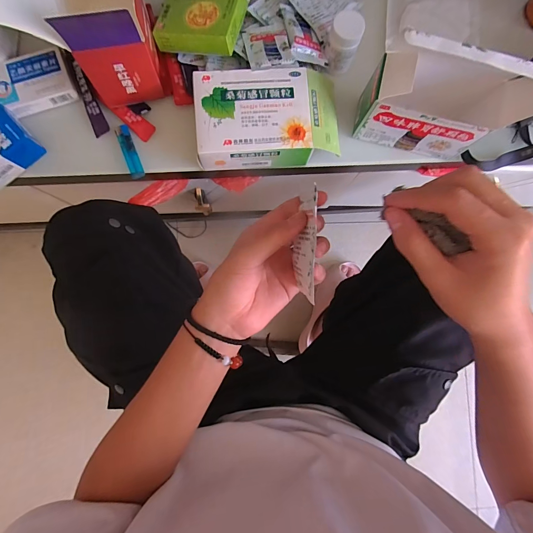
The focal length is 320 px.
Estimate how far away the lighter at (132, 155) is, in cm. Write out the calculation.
Edges: (120, 125), (139, 178)
Real span ≈ 8.2 cm
Apparent span = sqrt((139 - 120)^2 + (178 - 125)^2) = 56 px
Distance from the camera = focal length * real span / apparent span = 320 * 8.2 / 56 = 46.9 cm
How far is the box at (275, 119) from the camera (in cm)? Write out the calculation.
Edges: (195, 118), (336, 118)
Real span ≈ 19.4 cm
Apparent span = 336 - 195 = 141 px
Distance from the camera = focal length * real span / apparent span = 320 * 19.4 / 141 = 44.0 cm
